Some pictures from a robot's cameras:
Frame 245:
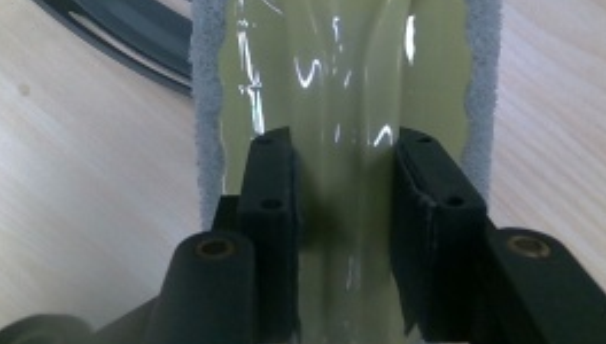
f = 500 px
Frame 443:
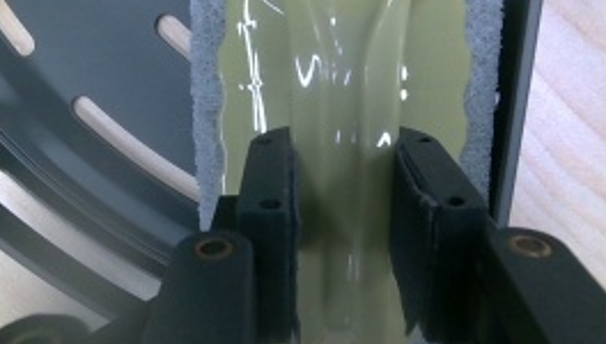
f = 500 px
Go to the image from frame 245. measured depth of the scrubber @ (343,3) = 9.6 cm
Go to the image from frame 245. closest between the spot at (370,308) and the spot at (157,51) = the spot at (370,308)
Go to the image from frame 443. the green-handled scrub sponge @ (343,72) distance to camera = 9.3 cm
